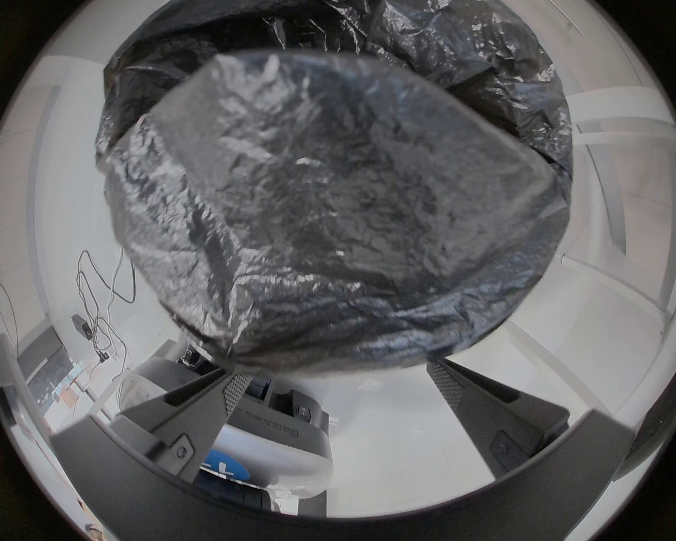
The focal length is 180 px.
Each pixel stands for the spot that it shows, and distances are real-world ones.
Distance between pixel (324, 400) and pixel (343, 436) please Answer: 26.5 cm.
Can you tell how far pixel (343, 436) is from the camera? Answer: 52.4 cm.
If I'm looking through this camera, how far away is pixel (403, 381)? Answer: 42.7 cm.
Please give distance of pixel (445, 409) from pixel (359, 423). Answer: 31.4 cm.
please estimate depth for pixel (343, 428) Answer: 50.0 cm.
